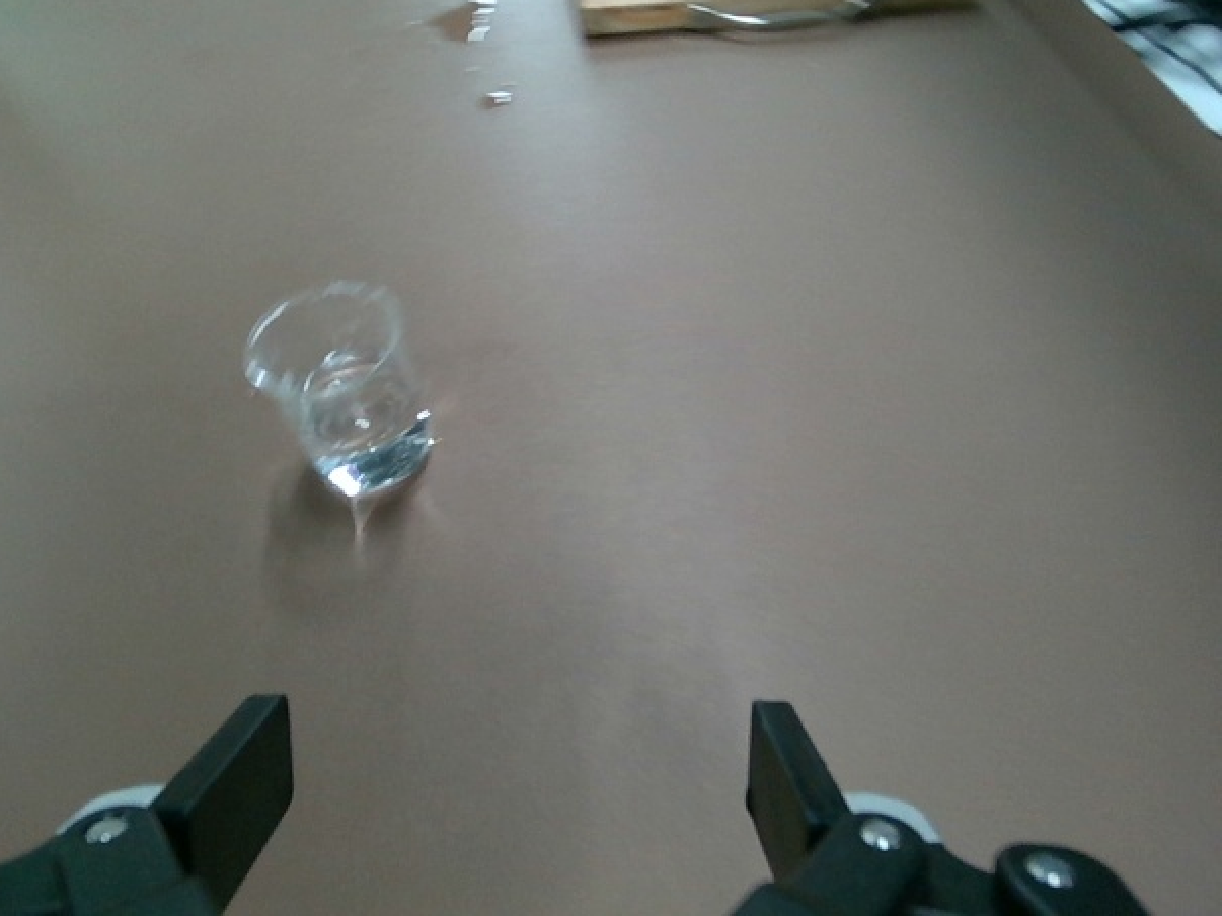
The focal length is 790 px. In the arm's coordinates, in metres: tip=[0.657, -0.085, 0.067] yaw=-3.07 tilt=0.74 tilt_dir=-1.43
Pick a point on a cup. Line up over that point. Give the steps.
Cup: at (323, 353)
Going straight down, the gripper lands at: (556, 785)
Gap right in the picture: about -0.094 m
Gap up in the picture: about 0.165 m
Picture right, in the arm's axes = (cos(yaw), sin(yaw)) = (cos(-3.07), sin(-3.07)) = (-0.997, -0.072)
Picture up, in the arm's axes = (-sin(yaw), cos(yaw)) = (0.072, -0.997)
Move = gap right * picture right + gap up * picture up = -0.094 * (-0.997, -0.072) + 0.165 * (0.072, -0.997) = (0.106, -0.158) m
New position = tip + move = (0.657, -0.085) + (0.106, -0.158) = (0.763, -0.243) m
Length of the move = sqrt(0.106^2 + (-0.158)^2) = 0.190 m
Already lined up (within 0.02 m)? 0.190 >= 0.02, so no
